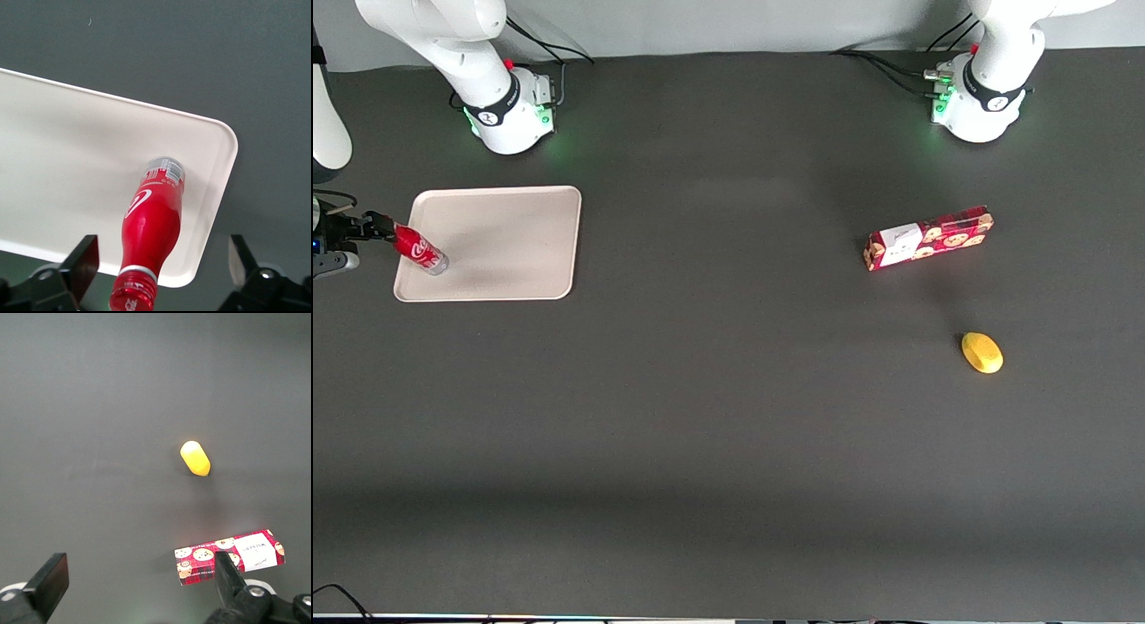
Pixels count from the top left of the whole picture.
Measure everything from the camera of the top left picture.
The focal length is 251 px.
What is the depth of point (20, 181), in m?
0.325
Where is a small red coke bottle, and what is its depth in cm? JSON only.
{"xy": [155, 219], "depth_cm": 18.0}
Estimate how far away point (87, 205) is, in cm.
33.5
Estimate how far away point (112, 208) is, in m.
0.335
